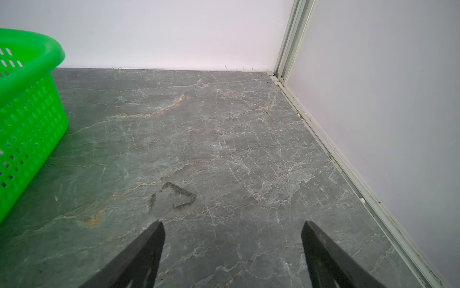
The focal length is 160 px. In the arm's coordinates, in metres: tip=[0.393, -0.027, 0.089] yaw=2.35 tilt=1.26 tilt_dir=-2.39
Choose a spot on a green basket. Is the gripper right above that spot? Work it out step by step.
Green basket: pixel (42, 118)
Going straight down, the gripper lands at: (223, 261)
Error right in the image ≈ -0.205 m
Error up in the image ≈ 0.111 m
Image right, in the arm's axes = (cos(yaw), sin(yaw)) = (cos(2.35), sin(2.35)) = (-0.703, 0.711)
Image up, in the arm's axes = (-sin(yaw), cos(yaw)) = (-0.711, -0.703)
Move = error right × image right + error up × image up = -0.205 × (-0.703, 0.711) + 0.111 × (-0.711, -0.703) = (0.065, -0.224) m
Target = tip + move = (0.393, -0.027) + (0.065, -0.224) = (0.458, -0.251) m
Length of the move = √(0.065² + (-0.224)²) = 0.233 m
Lined up (within 0.02 m)? 0.233 ≥ 0.02, so no
